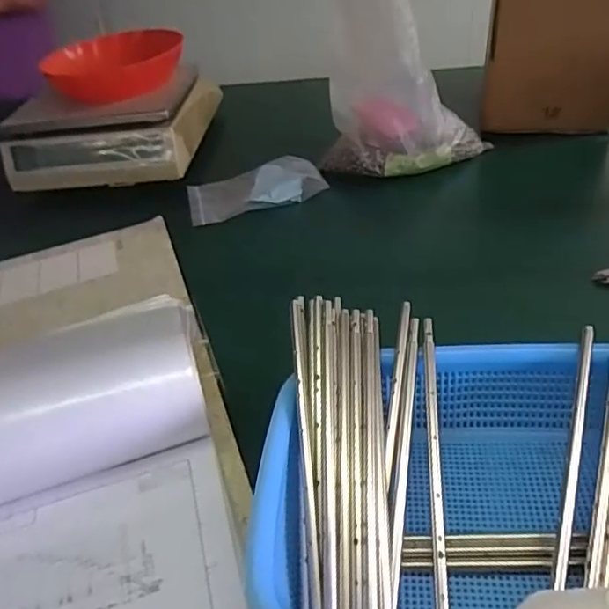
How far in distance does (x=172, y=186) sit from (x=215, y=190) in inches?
2.80

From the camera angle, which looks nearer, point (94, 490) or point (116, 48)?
point (94, 490)

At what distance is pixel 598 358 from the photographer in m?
0.38

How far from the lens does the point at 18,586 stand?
0.36 metres

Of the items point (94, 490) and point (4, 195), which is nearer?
point (94, 490)

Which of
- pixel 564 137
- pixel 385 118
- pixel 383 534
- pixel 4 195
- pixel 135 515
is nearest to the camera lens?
pixel 383 534

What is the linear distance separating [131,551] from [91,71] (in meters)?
0.66

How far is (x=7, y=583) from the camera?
0.36 metres

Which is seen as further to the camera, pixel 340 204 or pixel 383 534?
pixel 340 204

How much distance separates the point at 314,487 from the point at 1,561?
0.22 metres

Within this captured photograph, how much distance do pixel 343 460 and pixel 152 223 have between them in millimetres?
470

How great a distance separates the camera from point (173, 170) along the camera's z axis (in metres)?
0.78

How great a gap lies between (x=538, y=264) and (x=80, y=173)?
0.65m

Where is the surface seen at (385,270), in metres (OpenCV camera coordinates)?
(0.106, -0.045, 0.751)

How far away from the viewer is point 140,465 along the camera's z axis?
42.6 centimetres

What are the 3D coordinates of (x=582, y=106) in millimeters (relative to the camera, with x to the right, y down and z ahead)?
(369, -263, 755)

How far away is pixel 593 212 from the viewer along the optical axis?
767 mm

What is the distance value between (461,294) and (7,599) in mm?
598

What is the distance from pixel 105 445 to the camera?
416 millimetres

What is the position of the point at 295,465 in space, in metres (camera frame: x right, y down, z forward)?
(-0.006, 0.103, 0.361)

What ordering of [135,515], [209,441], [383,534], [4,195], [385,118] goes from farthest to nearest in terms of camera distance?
[4,195] → [385,118] → [209,441] → [135,515] → [383,534]

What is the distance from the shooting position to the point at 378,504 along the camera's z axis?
1.114 feet

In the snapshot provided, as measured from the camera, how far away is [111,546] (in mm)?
380
